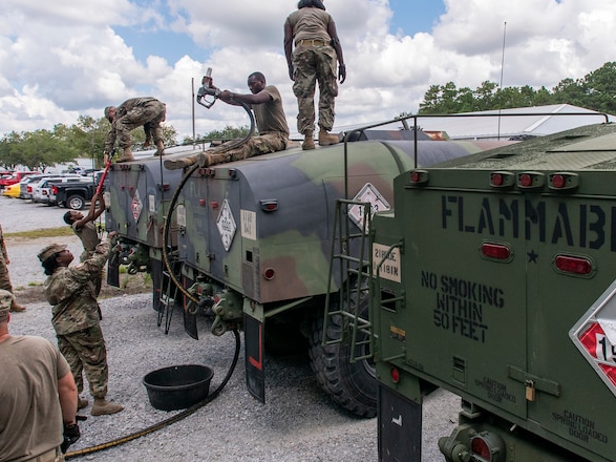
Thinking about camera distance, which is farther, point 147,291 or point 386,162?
point 147,291

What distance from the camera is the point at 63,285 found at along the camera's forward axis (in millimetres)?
6306

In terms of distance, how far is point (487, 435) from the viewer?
12.0 ft

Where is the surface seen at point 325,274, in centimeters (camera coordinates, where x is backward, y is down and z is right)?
(-622, 37, 15)

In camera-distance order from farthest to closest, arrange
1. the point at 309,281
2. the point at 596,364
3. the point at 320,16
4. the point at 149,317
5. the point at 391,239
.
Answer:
the point at 149,317
the point at 320,16
the point at 309,281
the point at 391,239
the point at 596,364

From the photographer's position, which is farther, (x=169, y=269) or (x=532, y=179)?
(x=169, y=269)

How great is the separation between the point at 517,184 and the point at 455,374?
1102 mm

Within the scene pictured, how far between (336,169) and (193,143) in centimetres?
437

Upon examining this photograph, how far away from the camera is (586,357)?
116 inches

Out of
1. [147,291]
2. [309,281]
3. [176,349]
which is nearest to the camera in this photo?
[309,281]

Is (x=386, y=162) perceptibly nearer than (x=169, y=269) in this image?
Yes

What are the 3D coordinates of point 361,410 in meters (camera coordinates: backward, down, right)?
(-6.30, 1.57, 0.47)

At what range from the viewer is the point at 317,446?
571cm

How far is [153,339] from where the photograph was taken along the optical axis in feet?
30.8

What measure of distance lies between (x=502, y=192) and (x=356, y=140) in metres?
3.88

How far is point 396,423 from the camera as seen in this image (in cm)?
437

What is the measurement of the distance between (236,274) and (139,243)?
5159 mm

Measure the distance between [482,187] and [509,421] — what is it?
1146 mm

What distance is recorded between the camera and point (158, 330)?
390 inches

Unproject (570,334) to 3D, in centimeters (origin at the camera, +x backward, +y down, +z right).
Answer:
(-300, 43, 110)

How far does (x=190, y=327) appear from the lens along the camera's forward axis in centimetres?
754

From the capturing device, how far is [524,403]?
3295mm

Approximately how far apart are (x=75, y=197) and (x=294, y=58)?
27.2 meters
